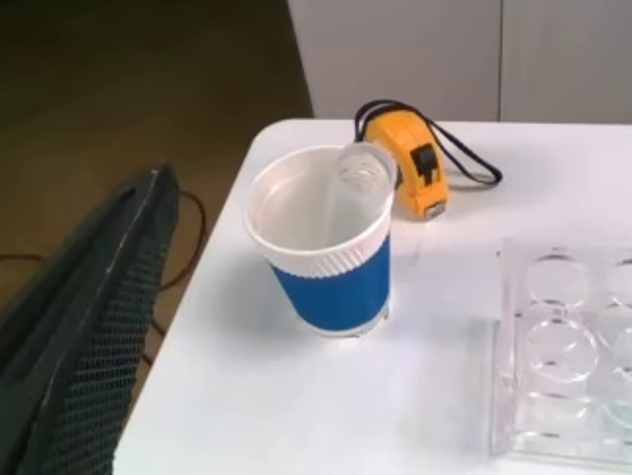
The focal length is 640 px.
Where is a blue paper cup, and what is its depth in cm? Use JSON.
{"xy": [322, 242], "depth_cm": 31.5}
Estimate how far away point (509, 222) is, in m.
0.41
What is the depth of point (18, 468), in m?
0.07
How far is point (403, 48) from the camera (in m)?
1.18
